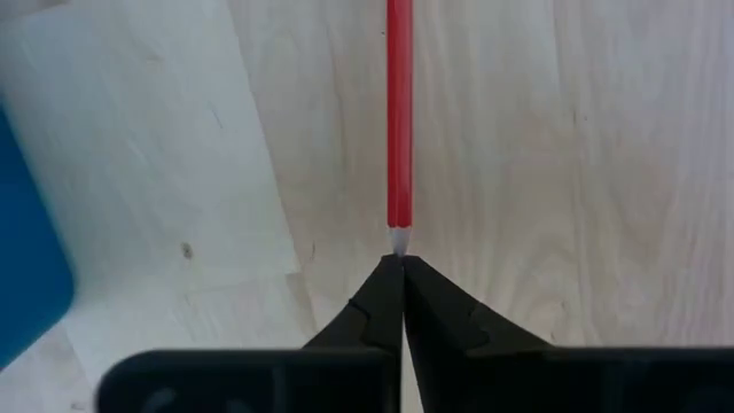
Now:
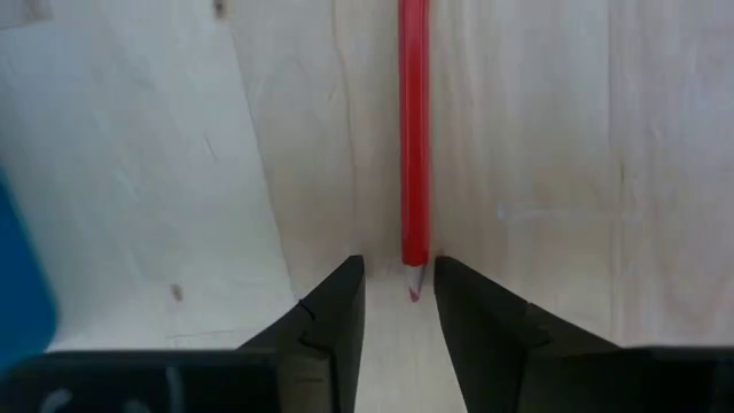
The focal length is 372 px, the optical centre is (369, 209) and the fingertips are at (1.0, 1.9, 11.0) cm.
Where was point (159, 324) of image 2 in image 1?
[173, 282]
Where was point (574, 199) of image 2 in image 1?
[534, 142]
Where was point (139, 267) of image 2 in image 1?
[152, 230]
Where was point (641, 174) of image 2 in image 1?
[590, 115]
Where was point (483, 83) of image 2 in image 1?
[450, 45]
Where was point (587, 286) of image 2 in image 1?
[553, 219]
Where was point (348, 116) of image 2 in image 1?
[335, 79]
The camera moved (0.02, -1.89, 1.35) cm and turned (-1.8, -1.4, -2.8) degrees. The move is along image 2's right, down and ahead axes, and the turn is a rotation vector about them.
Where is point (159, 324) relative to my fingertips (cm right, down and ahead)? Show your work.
Match in image 1: (173, 282)
Lens distortion: small
With the camera's turn undone = (173, 282) rotated by (1.8, 1.4, 2.8) degrees = (182, 260)
Disparity in y = 260 - 324 = -64 px
Pixels from centre = 260 - 209 = 51 px
Depth = (focal length * move down - pixels from centre * move ahead) / disparity = (372 * (-1.89) - 51 * 1.35) / (-64) = (-703.08 - 68.85) / (-64) = -771.93 / (-64) = 12.1 cm
Right of the camera = (x - centre x) * depth / focal length = (159 - 369) * 12.1 / 372 = -6.8 cm
Down from the camera = (y - centre y) * depth / focal length = (324 - 209) * 12.1 / 372 = 3.7 cm
Offset = (right, down, depth) - fingertips = (-6.8, 3.7, 12.1) - (1.0, 1.9, 11.0) = (-7.8, 1.8, 1.1) cm
Is that point where the fingertips would close? no
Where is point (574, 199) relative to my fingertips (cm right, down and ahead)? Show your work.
Match in image 1: (534, 142)
Lens distortion: small
With the camera's turn undone = (534, 142) rotated by (1.8, 1.4, 2.8) degrees = (549, 138)
Disparity in y = 138 - 199 = -61 px
Pixels from centre = 138 - 209 = -71 px
Depth = (focal length * move down - pixels from centre * move ahead) / disparity = (372 * (-1.89) - (-71) * 1.35) / (-61) = (-703.08 - (-95.85)) / (-61) = -607.23 / (-61) = 10.0 cm
Right of the camera = (x - centre x) * depth / focal length = (574 - 369) * 10.0 / 372 = 5.5 cm
Down from the camera = (y - centre y) * depth / focal length = (199 - 209) * 10.0 / 372 = -0.3 cm
Offset = (right, down, depth) - fingertips = (5.5, -0.3, 10.0) - (1.0, 1.9, 11.0) = (4.5, -2.2, -1.0) cm
Is that point where the fingertips would close? no
